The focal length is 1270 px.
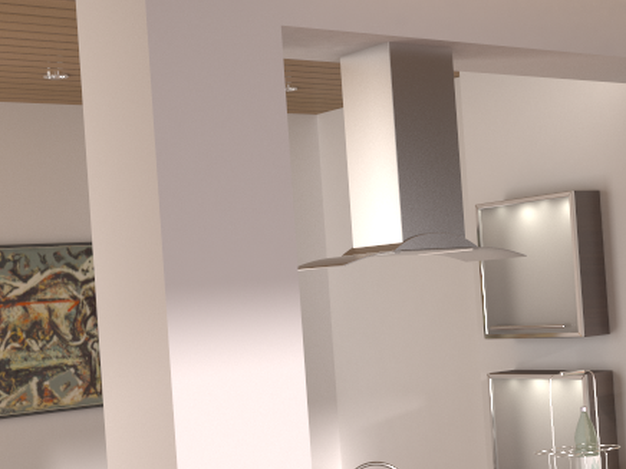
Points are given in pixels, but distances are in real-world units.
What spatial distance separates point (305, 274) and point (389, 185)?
3236mm

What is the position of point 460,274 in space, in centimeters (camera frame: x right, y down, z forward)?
(72, 20, 617)

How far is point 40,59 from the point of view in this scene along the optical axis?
5179 mm

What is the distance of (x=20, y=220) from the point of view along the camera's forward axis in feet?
20.2

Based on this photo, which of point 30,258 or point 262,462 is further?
point 30,258

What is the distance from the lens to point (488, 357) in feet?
19.0

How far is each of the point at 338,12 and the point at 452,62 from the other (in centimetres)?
50

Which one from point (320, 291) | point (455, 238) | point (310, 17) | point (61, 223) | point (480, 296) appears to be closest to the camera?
point (310, 17)

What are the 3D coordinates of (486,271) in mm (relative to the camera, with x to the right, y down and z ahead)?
(761, 164, 5559)

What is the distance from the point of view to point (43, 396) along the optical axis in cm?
612

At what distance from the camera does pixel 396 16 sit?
3.73 metres

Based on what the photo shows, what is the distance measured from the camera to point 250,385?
132 inches

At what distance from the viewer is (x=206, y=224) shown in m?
3.31

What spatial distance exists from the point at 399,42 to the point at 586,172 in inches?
67.9

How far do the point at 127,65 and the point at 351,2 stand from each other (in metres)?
0.68

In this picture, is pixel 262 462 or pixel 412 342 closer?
pixel 262 462

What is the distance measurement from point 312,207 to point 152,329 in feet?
12.5

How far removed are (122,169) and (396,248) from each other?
2.76 ft

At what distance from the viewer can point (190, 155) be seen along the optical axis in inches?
130

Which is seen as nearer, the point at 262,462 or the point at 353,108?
the point at 262,462

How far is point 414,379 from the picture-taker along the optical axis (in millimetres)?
6492

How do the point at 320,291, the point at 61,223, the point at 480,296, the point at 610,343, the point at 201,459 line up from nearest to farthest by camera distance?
1. the point at 201,459
2. the point at 610,343
3. the point at 480,296
4. the point at 61,223
5. the point at 320,291

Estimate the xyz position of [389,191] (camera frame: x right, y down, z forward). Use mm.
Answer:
(231, -129, 3809)
